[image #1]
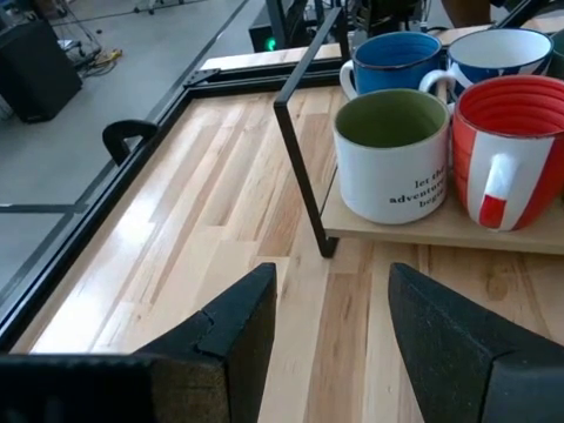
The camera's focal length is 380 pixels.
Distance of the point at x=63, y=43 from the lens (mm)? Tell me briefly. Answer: Approximately 4039 mm.
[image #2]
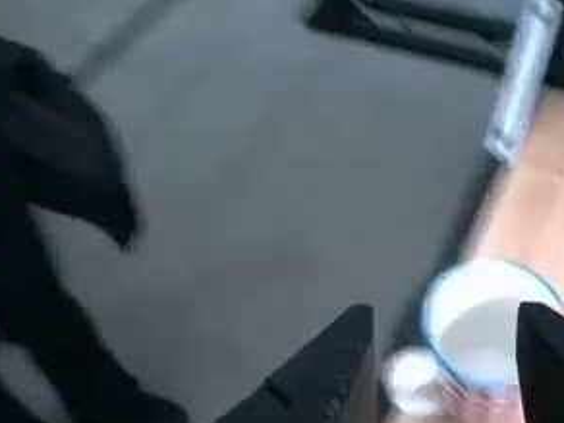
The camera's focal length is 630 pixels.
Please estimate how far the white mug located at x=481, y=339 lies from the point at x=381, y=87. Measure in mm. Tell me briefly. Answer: Somewhere around 1642 mm.
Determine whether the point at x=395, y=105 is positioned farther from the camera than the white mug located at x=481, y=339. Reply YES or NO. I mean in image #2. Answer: YES
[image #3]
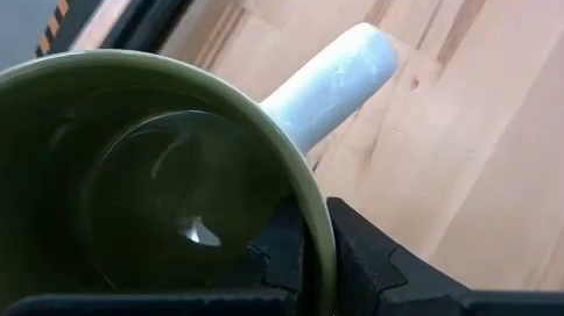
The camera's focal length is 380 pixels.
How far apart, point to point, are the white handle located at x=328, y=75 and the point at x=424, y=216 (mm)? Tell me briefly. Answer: Straight line: 123 mm.
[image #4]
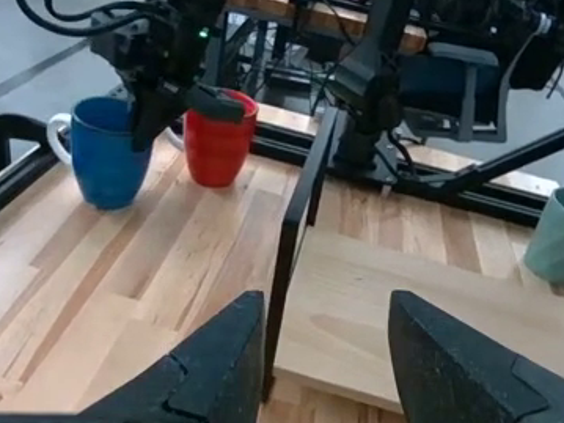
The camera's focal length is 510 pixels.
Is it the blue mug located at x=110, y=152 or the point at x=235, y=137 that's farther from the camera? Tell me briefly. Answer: The point at x=235, y=137.
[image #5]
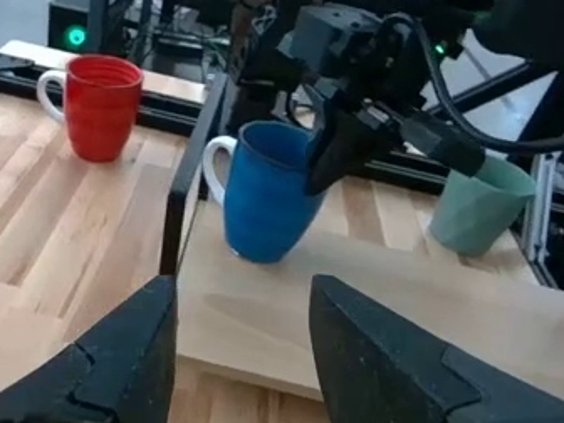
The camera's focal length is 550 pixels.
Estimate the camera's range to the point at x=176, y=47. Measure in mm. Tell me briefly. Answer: 2686 mm or so.
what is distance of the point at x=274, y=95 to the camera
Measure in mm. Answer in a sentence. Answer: I'd say 717 mm.
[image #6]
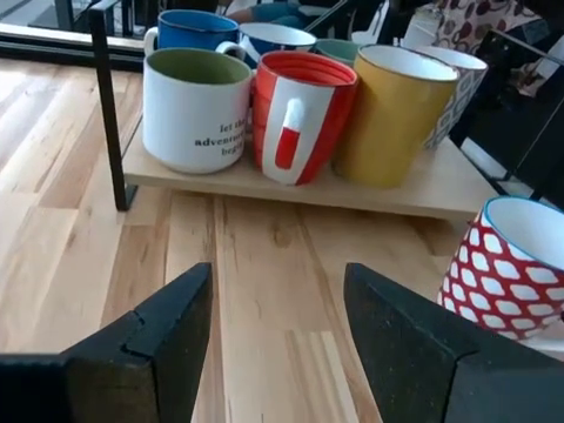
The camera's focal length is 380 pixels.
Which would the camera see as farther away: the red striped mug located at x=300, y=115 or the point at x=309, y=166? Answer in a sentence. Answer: The farther one is the point at x=309, y=166.
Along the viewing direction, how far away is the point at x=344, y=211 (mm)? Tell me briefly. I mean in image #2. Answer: Looks like 1639 mm.
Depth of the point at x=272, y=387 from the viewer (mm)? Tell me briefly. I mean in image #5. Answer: Approximately 399 mm.
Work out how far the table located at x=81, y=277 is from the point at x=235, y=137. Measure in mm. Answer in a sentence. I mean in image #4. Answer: The distance is about 242 mm.
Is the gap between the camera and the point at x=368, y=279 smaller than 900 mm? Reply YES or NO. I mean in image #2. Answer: NO
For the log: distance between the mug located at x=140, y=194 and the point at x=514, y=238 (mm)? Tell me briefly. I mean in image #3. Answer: About 185 mm, straight-line.
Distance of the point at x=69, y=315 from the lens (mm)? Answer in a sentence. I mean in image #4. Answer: The point at x=69, y=315 sits about 448 mm away.
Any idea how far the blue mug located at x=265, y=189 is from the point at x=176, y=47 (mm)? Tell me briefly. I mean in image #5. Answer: About 2435 mm.
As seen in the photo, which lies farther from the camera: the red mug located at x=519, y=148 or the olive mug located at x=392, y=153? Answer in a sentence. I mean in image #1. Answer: The olive mug is more distant.
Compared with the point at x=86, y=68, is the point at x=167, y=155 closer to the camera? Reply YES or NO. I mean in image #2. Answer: YES
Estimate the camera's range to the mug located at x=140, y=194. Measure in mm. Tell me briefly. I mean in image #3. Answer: Roughly 132 mm.
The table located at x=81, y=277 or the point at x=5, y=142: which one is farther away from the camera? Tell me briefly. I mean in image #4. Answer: Looks like the point at x=5, y=142.
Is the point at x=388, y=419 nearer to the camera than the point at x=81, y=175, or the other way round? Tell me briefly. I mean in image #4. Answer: Going with the point at x=388, y=419.
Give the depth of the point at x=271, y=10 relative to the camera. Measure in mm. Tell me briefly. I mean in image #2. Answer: About 2284 mm from the camera.
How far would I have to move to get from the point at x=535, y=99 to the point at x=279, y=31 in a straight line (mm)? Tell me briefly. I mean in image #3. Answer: Somewhere around 144 mm.
